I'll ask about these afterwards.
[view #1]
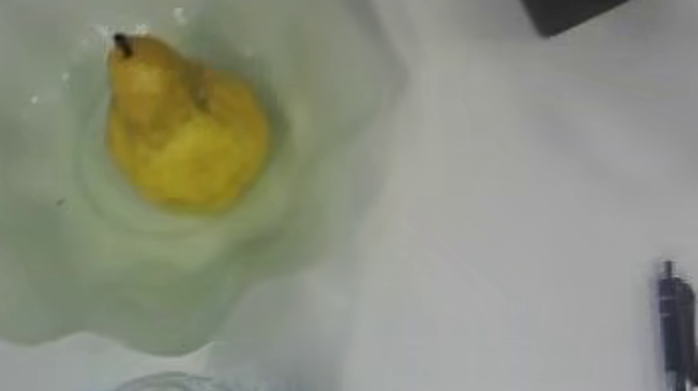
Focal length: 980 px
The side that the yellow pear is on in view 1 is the left.
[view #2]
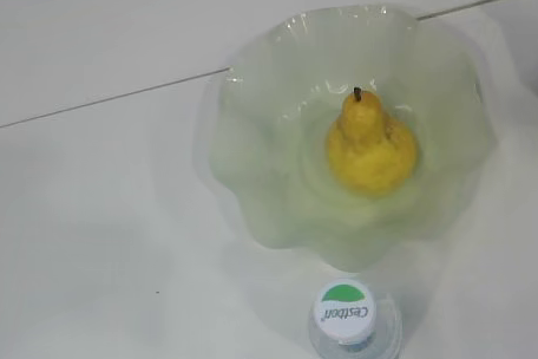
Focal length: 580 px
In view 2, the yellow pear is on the right.
